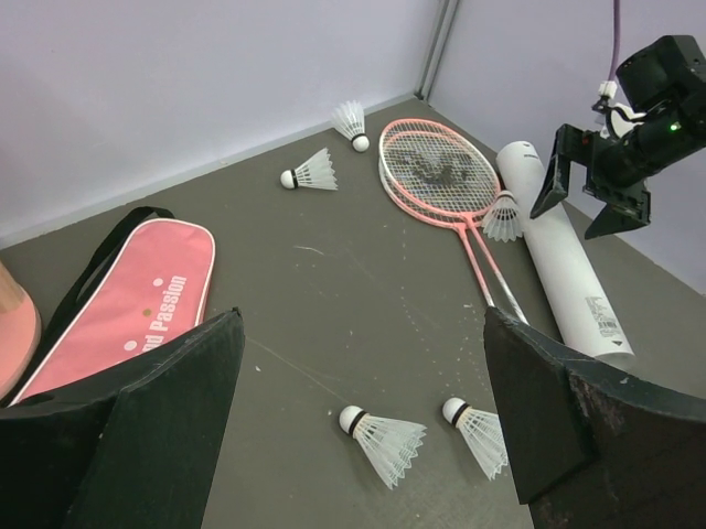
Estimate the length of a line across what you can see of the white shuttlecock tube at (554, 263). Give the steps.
Actual span ~ 6.3 cm
Edge pixels: (537, 271), (582, 250)
Span in pixels = sqrt((582 - 537)**2 + (271 - 250)**2) = 50 px
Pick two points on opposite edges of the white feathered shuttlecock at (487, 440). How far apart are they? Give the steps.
Actual span ~ 7.8 cm
Edge pixels: (457, 398), (505, 464)
Span in pixels = sqrt((505 - 457)**2 + (464 - 398)**2) = 82 px
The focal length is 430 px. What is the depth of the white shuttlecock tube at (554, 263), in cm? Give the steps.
Distance = focal length * actual span / span in pixels = 430 * 6.3 / 50 = 54.2 cm
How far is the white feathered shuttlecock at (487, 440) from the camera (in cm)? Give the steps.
Distance = focal length * actual span / span in pixels = 430 * 7.8 / 82 = 40.9 cm
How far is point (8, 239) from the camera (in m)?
0.51
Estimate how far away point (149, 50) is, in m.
0.50
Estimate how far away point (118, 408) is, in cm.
7.6
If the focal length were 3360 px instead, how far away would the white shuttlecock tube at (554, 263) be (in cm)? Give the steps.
Distance = focal length * actual span / span in pixels = 3360 * 6.3 / 50 = 423.4 cm
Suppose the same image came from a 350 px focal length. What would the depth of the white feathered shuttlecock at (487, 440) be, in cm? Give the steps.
Distance = focal length * actual span / span in pixels = 350 * 7.8 / 82 = 33.3 cm
